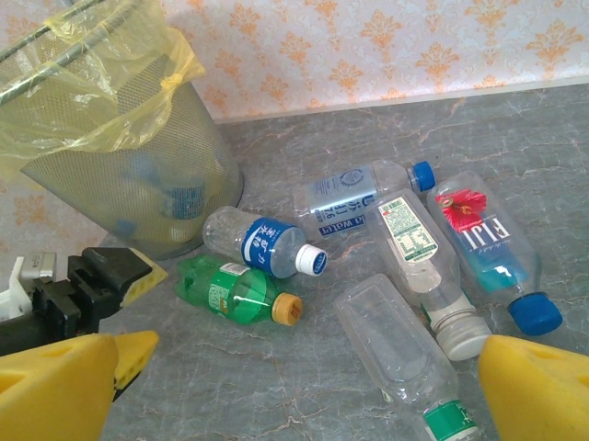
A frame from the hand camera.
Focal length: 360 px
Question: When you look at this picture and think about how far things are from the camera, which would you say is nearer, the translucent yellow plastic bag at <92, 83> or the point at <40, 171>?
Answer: the translucent yellow plastic bag at <92, 83>

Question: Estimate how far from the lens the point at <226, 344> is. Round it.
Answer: approx. 40 centimeters

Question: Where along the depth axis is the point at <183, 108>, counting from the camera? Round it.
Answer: approx. 43 centimeters

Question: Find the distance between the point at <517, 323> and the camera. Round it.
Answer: approx. 28 centimeters

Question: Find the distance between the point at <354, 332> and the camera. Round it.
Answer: approx. 30 centimeters

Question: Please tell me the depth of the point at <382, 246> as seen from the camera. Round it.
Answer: approx. 35 centimeters

